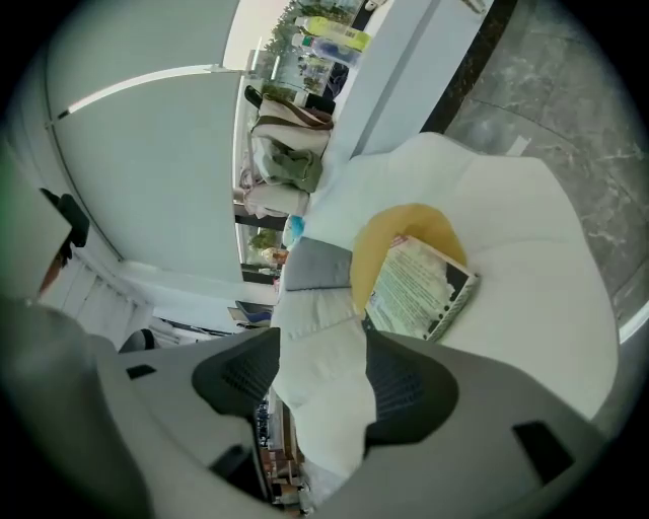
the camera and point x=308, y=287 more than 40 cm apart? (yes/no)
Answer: Yes.
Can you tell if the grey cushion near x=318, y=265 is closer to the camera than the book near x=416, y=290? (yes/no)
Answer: No.
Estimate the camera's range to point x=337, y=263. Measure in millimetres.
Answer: Approx. 567 mm.
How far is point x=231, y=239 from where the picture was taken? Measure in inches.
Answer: Approx. 40.3 in.
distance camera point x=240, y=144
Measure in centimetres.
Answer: Approx. 59.4 cm.
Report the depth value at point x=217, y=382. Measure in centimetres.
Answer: Approx. 4.3 cm.
